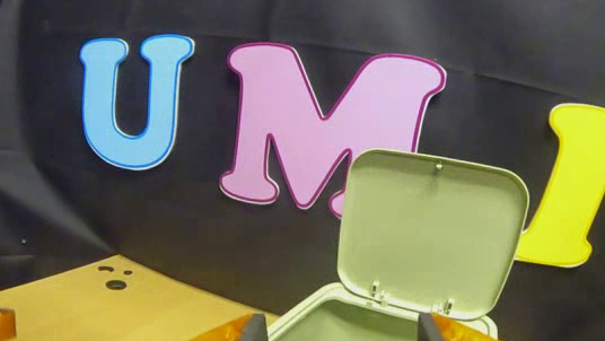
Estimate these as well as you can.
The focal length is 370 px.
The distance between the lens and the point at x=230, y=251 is 27.5 inches.
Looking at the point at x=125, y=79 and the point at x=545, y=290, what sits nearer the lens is the point at x=545, y=290.
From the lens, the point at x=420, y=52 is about 18.4 inches away.
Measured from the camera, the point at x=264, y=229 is 25.2 inches away.
